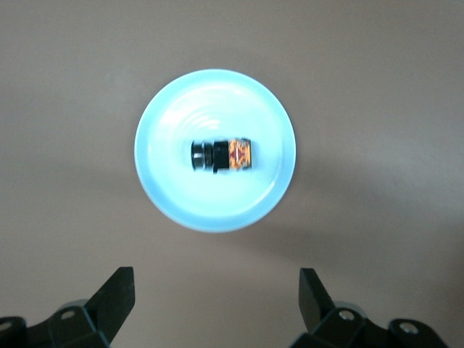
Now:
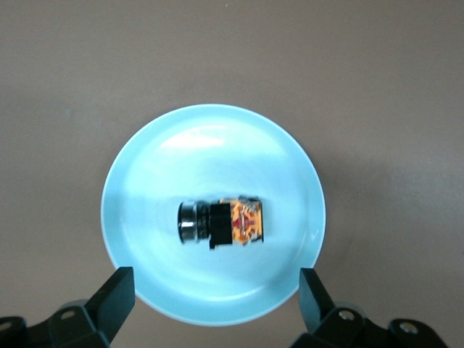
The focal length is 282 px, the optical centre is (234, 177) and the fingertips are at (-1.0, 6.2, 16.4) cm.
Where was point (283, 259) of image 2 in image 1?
[265, 182]
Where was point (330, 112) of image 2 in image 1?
[302, 77]
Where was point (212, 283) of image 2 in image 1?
[214, 198]
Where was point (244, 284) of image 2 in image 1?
[238, 200]
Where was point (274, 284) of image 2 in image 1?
[259, 200]
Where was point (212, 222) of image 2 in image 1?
[215, 154]
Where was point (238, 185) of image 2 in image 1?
[234, 131]
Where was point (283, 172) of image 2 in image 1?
[267, 122]
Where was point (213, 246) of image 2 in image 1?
[216, 171]
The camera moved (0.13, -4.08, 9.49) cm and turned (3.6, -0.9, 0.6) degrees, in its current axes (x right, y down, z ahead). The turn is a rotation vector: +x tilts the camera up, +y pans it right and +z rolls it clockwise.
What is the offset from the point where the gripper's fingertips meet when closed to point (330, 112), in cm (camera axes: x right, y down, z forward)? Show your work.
Match in image 1: (302, 77)
Lens distortion: small
Corrected for the turn = (302, 77) rotated by (-3.6, 0.9, -0.6) degrees = (304, 95)
Disparity in x = 304 - 330 = -26 px
Pixels from centre = 304 - 234 = 70 px
Depth = (focal length · move right - pixels from centre · move ahead) / disparity = (282 · 0.13 - 70 · 9.49) / (-26) = (36.66 - 664.3) / (-26) = -627.64 / (-26) = 24.1 cm
Right of the camera = (x - centre x) · depth / focal length = (330 - 234) · 24.1 / 282 = 8.2 cm
Down from the camera = (y - centre y) · depth / focal length = (112 - 177) · 24.1 / 282 = -5.6 cm
From the fingertips = (right, down, depth) - fingertips = (8.2, -5.6, 24.1) - (-1.0, 6.2, 16.4) = (9.2, -11.8, 7.7) cm
Between the fingers? no
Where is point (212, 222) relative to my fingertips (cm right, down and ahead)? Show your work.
Match in image 1: (215, 154)
Lens distortion: small
Corrected for the turn = (215, 154) rotated by (-3.6, 0.9, -0.6) degrees = (219, 172)
Disparity in y = 172 - 222 = -50 px
Pixels from centre = 172 - 177 = -5 px
Depth = (focal length · move down - pixels from centre · move ahead) / disparity = (282 · (-4.08) - (-5) · 9.49) / (-50) = (-1150.56 - (-47.45)) / (-50) = -1103.11 / (-50) = 22.1 cm
Right of the camera = (x - centre x) · depth / focal length = (212 - 234) · 22.1 / 282 = -1.7 cm
Down from the camera = (y - centre y) · depth / focal length = (222 - 177) · 22.1 / 282 = 3.5 cm
From the fingertips = (right, down, depth) - fingertips = (-1.7, 3.5, 22.1) - (-1.0, 6.2, 16.4) = (-0.7, -2.7, 5.7) cm
Between the fingers? no
